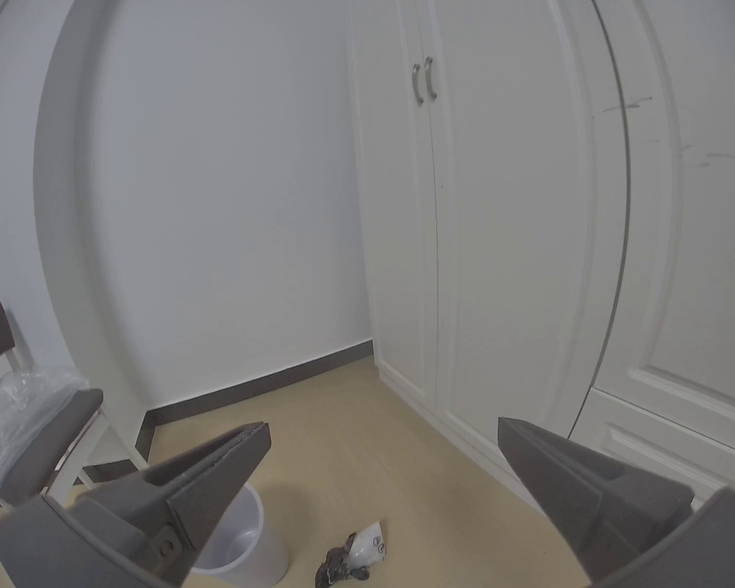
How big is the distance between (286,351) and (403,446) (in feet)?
2.126

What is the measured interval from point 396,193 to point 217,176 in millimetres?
663

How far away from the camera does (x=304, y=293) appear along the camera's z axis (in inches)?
42.05

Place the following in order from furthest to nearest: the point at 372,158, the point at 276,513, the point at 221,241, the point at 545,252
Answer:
1. the point at 221,241
2. the point at 372,158
3. the point at 276,513
4. the point at 545,252

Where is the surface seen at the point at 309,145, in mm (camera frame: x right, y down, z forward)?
(-242, -607, 914)

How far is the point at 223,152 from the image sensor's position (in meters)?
0.773

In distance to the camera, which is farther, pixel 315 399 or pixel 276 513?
pixel 315 399

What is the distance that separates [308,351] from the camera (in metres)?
1.144

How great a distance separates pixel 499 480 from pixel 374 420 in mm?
488

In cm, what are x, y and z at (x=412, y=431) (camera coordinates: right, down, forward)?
(15.9, 49.4, 80.8)

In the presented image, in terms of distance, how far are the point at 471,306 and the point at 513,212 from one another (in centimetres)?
23.0

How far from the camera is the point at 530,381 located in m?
0.427

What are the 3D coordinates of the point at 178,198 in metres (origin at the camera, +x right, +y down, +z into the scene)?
(-0.689, -0.347, 0.737)

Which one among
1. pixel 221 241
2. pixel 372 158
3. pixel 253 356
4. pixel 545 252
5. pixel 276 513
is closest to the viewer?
pixel 545 252

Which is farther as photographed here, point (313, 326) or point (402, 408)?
point (313, 326)

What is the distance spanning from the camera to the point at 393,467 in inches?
26.34

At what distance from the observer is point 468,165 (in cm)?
45.3

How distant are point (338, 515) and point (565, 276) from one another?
78.0 cm

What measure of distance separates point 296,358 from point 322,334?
0.169 metres

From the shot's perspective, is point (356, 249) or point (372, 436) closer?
point (372, 436)

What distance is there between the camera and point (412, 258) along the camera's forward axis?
0.690 metres

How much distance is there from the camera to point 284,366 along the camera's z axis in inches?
43.18

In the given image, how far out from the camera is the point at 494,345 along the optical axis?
0.499 m
